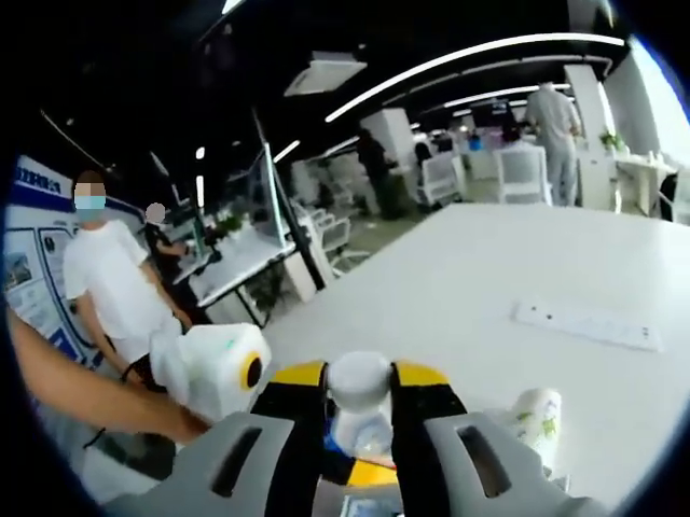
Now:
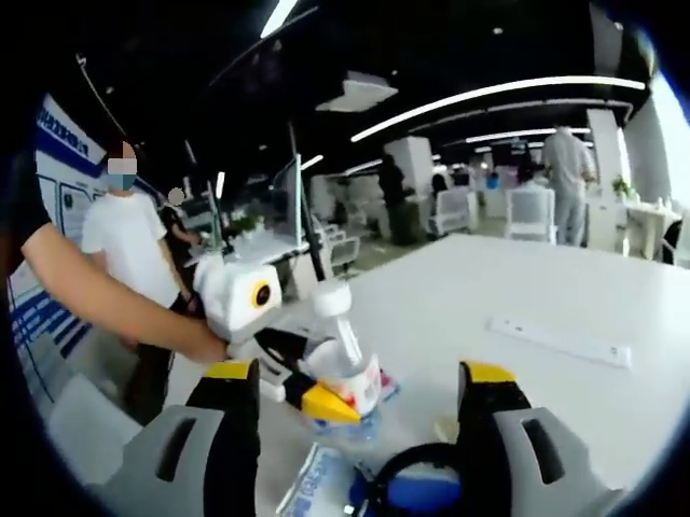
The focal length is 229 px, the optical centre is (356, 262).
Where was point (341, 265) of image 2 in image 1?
[334, 249]
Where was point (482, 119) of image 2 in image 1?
[457, 82]
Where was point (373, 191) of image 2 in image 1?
[355, 168]
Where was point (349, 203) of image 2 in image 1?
[333, 183]
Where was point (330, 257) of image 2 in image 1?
[321, 245]
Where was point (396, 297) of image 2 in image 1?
[403, 290]
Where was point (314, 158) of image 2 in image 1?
[290, 145]
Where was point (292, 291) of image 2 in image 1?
[289, 286]
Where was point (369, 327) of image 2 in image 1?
[379, 334]
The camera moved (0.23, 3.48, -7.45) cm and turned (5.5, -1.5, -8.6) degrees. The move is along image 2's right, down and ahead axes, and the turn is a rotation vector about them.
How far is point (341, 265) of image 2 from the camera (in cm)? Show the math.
Same point in image 1: (334, 249)
Lens distortion: small
Corrected for the turn = (334, 249) rotated by (-5.5, 1.5, 8.6) degrees = (341, 268)
Shift in y = 268 - 265 = 3 px, too small to triangulate
Depth ~ 239.8 cm
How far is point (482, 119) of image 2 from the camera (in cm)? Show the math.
Same point in image 1: (457, 82)
Lens distortion: too large to triangulate
Depth ~ 381.6 cm
